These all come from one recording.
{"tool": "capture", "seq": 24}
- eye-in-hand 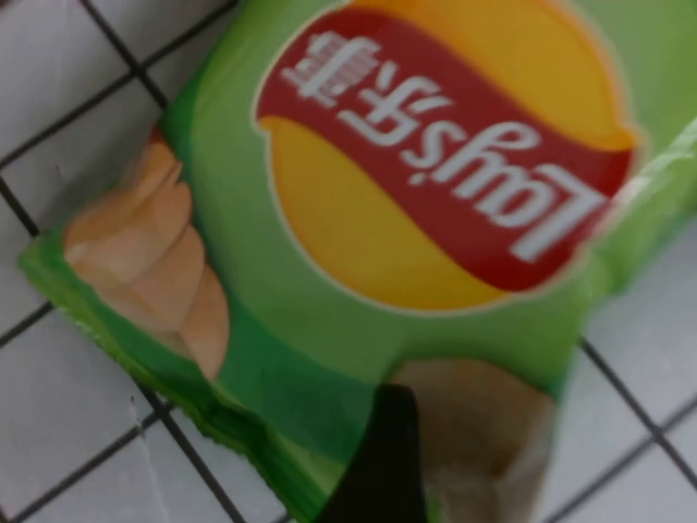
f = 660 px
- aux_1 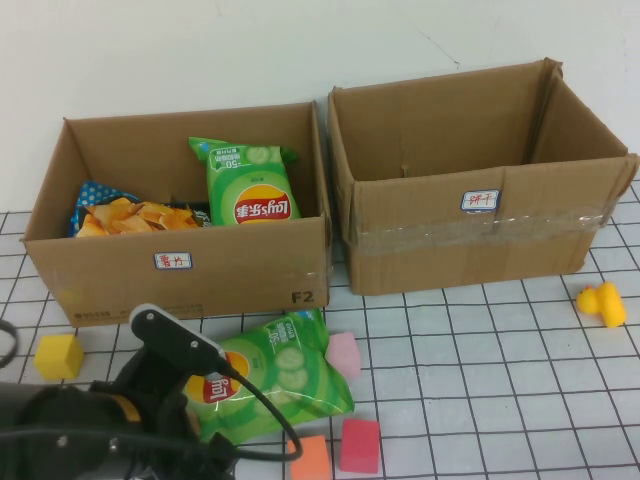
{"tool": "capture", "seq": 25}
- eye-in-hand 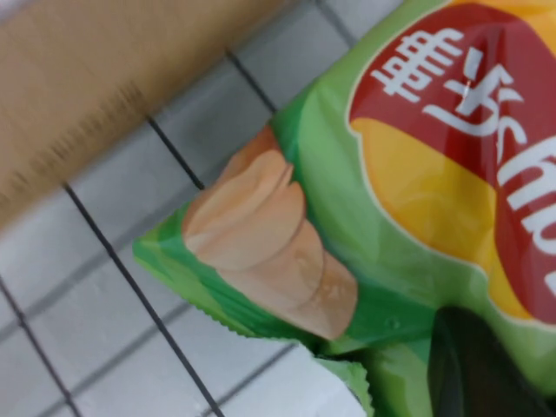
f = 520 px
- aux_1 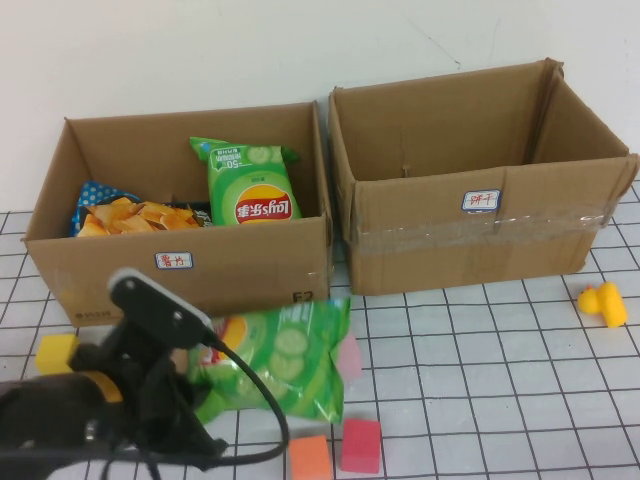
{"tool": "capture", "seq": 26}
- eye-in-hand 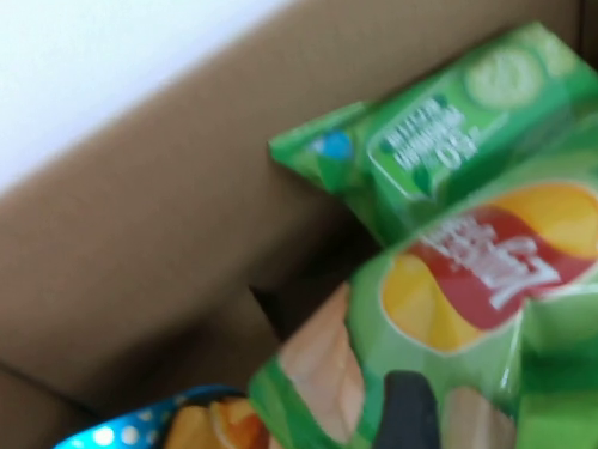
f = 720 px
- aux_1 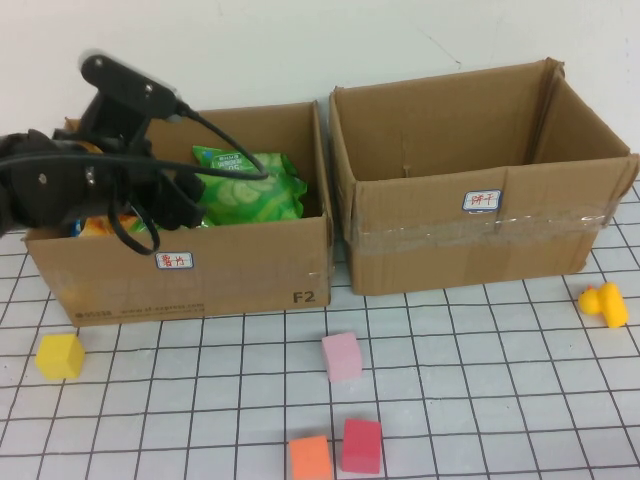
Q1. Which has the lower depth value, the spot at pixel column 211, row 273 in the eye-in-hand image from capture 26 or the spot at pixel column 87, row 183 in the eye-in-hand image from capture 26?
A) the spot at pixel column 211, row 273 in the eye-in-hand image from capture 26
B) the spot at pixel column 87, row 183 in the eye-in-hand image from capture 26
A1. B)

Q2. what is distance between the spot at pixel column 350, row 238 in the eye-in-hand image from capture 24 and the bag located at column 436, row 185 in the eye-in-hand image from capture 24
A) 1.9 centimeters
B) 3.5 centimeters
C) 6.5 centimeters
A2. A)

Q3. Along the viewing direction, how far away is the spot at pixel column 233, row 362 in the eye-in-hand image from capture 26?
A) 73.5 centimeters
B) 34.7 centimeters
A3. B)

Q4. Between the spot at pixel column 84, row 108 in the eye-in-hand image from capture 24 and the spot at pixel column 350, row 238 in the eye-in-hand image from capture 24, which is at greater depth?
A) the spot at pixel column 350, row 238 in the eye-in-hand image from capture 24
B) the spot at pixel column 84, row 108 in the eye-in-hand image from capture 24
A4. B)

